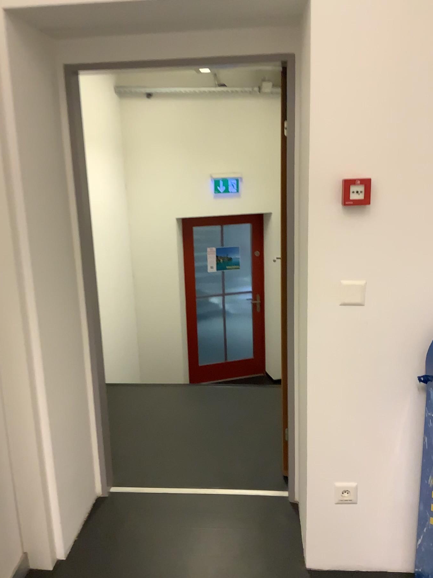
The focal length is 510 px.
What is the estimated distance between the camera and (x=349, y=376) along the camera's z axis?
1863mm

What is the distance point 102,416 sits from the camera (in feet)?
8.49

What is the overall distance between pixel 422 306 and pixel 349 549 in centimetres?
101

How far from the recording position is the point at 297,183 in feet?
6.92

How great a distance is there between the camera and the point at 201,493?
254cm

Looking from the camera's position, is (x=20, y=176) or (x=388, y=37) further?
(x=20, y=176)

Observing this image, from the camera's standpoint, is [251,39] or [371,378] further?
[251,39]

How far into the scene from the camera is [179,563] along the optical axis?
211 centimetres

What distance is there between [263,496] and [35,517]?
1.06 meters

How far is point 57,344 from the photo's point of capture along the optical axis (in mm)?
2095

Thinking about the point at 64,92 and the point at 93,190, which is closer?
the point at 64,92

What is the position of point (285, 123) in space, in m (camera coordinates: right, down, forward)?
(0.29, -0.70, 2.14)

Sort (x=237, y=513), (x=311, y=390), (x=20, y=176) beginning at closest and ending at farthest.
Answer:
(x=20, y=176) → (x=311, y=390) → (x=237, y=513)

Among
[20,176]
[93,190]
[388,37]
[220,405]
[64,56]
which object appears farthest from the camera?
[93,190]

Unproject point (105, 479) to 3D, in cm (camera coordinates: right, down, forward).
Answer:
(-56, 95, 257)

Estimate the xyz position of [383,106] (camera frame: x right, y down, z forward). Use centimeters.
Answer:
(54, -59, 164)

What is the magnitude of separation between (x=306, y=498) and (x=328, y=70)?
1.62 metres

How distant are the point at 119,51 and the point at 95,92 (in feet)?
10.3

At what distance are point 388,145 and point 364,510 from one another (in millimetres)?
1364

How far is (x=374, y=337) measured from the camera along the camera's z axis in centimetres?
182

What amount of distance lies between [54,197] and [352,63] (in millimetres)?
1218

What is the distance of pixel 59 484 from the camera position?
83.1 inches

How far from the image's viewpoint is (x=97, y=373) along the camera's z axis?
2.46 metres
